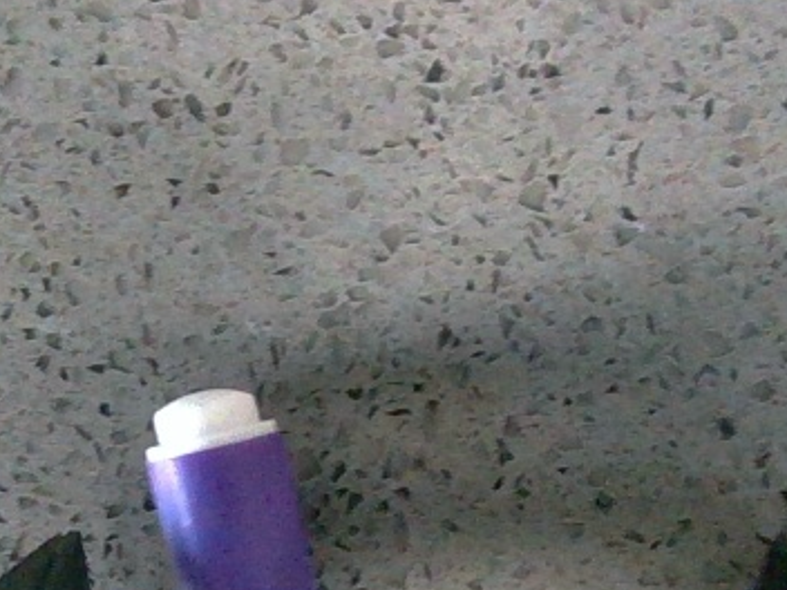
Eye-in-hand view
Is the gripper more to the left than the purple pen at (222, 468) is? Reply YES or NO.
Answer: NO
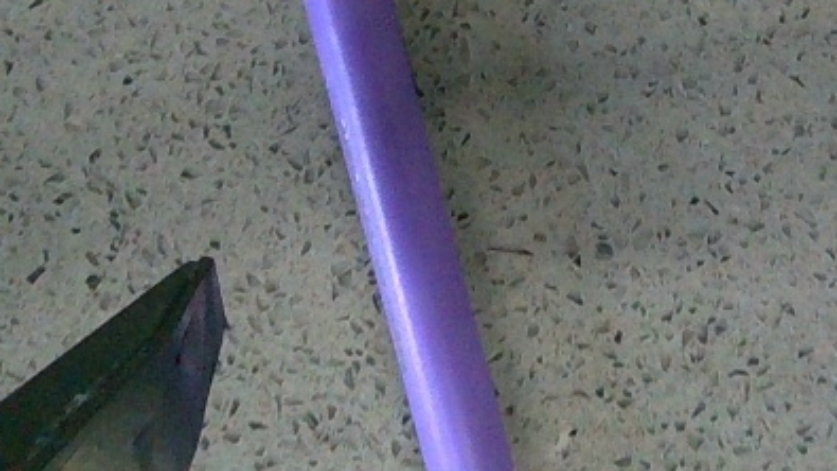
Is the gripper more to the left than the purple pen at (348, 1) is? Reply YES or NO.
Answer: NO
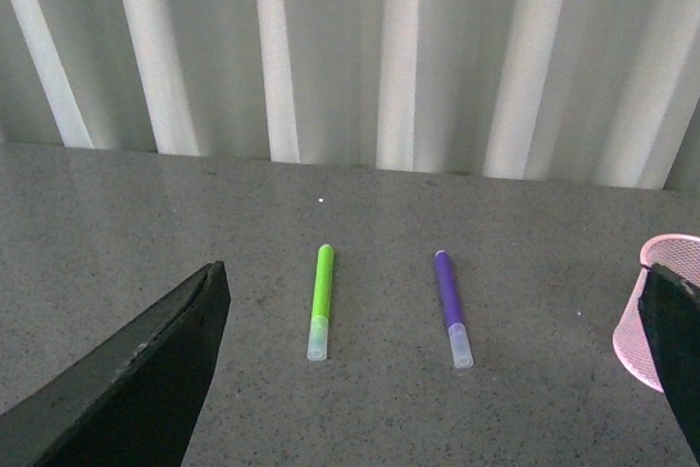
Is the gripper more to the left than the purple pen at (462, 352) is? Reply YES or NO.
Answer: YES
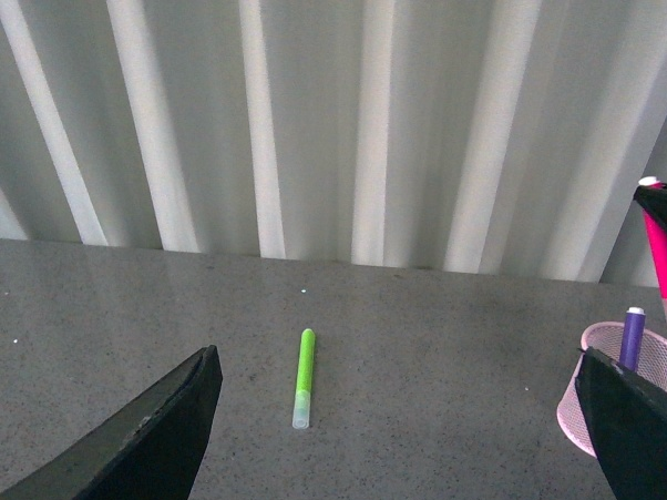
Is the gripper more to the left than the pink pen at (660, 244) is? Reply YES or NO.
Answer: YES
